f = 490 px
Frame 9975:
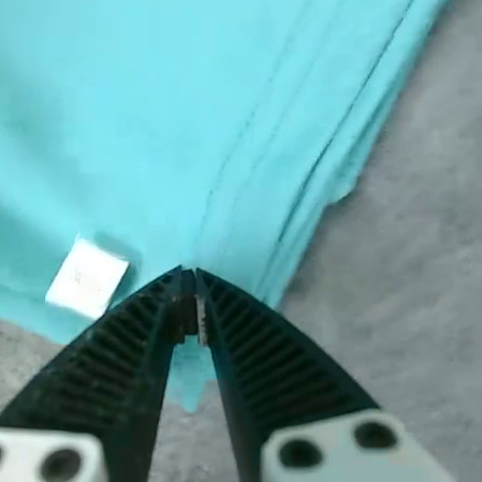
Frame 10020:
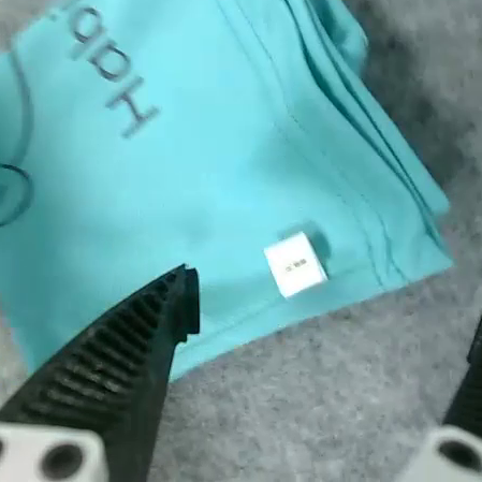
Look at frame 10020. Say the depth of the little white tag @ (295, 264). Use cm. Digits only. 16.4
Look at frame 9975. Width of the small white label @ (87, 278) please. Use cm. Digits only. 1.8
